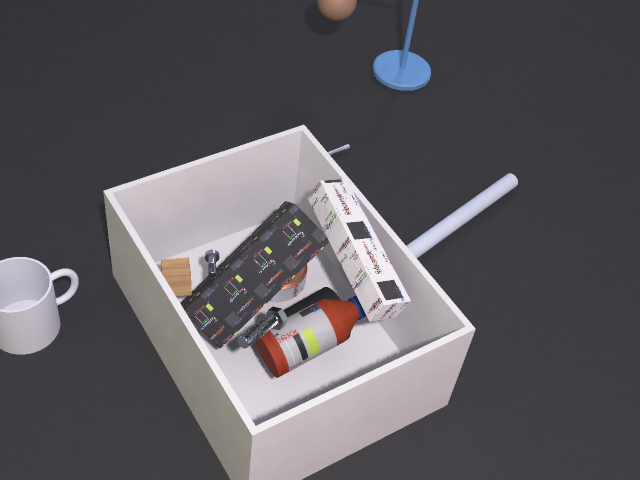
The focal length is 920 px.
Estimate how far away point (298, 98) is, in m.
1.599
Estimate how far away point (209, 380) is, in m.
1.039
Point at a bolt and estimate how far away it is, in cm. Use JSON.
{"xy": [263, 328], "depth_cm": 109.5}
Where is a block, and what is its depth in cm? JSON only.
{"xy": [177, 275], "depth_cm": 119.0}
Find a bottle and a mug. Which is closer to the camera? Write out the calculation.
Bottle: at (309, 334), depth: about 112.6 cm
Mug: at (23, 292), depth: about 124.1 cm
Comparison: 112.6 < 124.1
Closer: bottle
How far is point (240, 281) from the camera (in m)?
1.166
